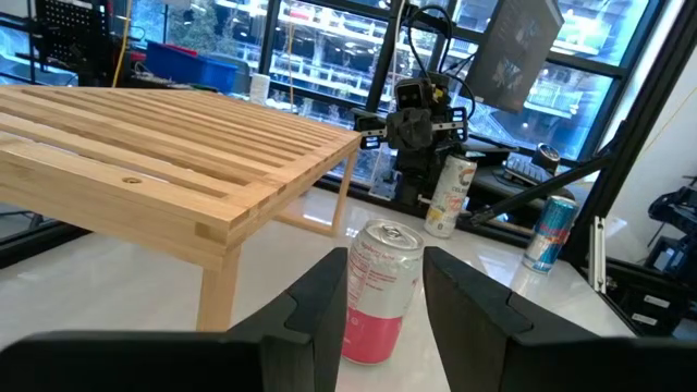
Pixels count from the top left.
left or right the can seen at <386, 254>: right
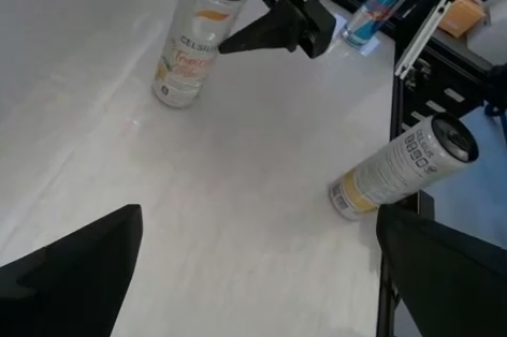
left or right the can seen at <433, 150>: right
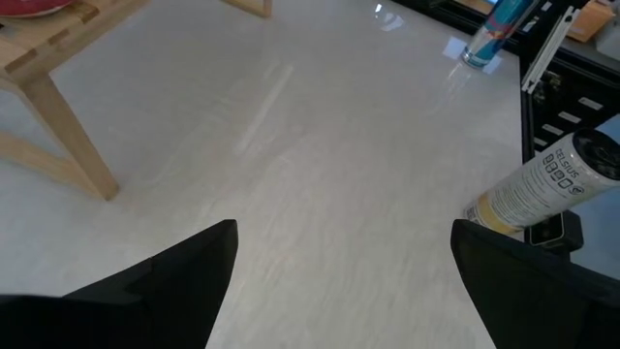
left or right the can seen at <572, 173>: right
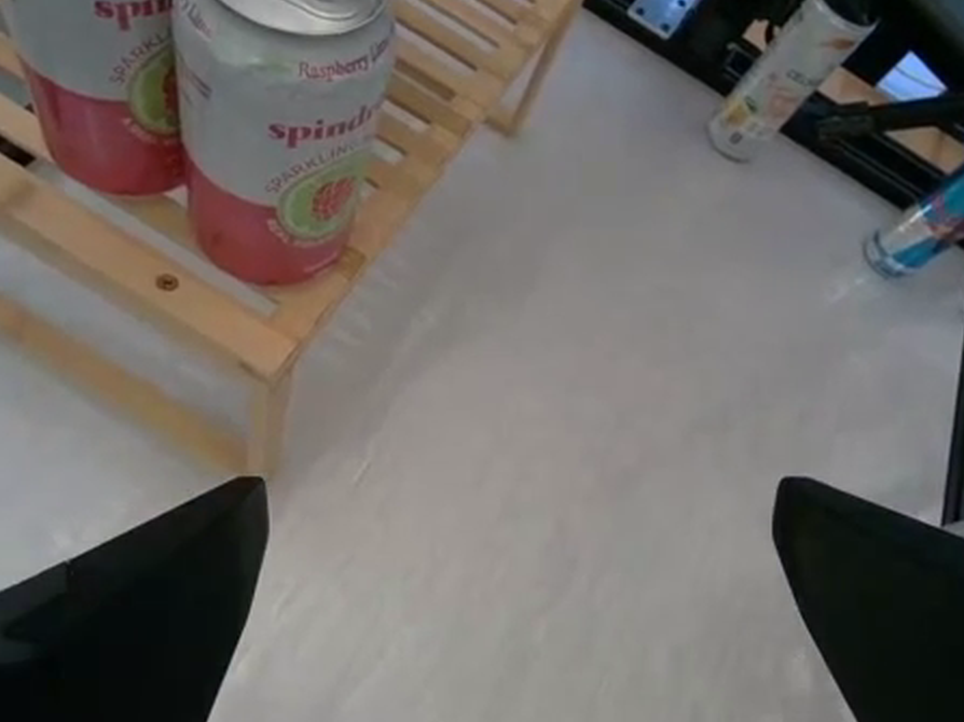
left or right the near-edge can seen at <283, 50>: left
